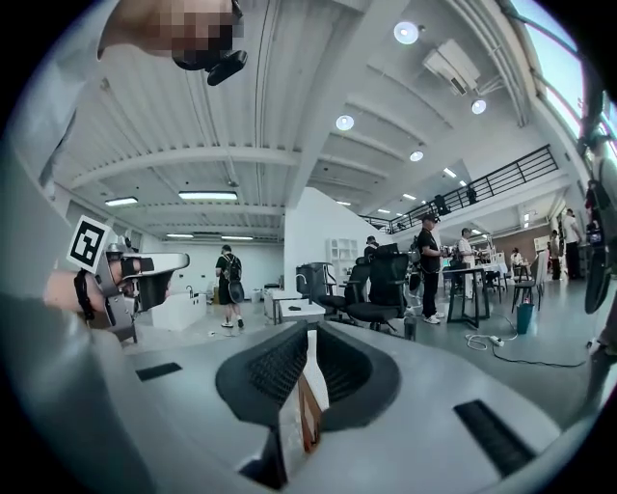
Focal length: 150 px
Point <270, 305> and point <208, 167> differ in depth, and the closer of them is point <208, 167>.
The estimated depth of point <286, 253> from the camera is 3.34 m.
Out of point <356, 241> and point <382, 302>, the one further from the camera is point <356, 241>.
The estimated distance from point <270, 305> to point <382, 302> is 2.50 m.
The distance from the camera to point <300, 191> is 2.70 m.
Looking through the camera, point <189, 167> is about 1.94 m away.
